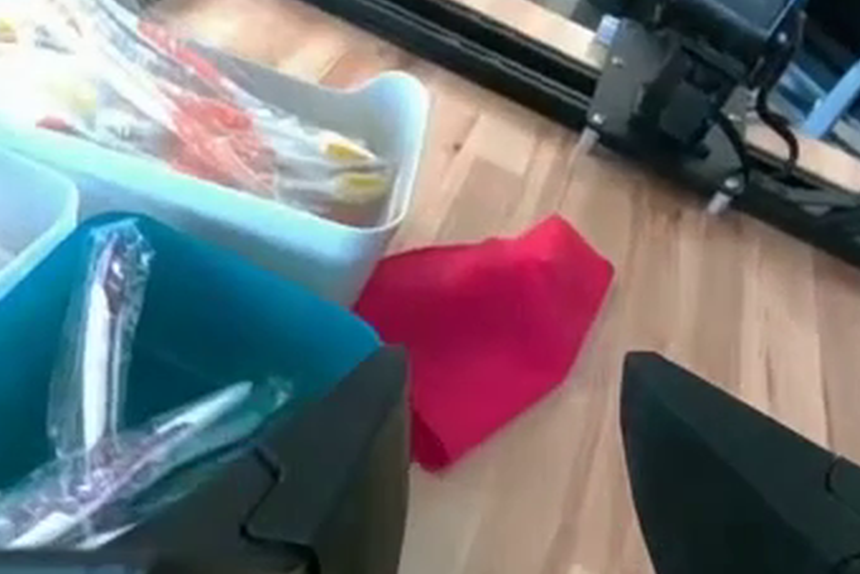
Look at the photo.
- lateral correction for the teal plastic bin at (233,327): Left 9.8 cm.
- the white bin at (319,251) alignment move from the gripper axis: Left 6.3 cm / down 5.9 cm.
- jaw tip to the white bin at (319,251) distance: 24.1 cm.
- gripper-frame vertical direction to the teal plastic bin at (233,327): Down.
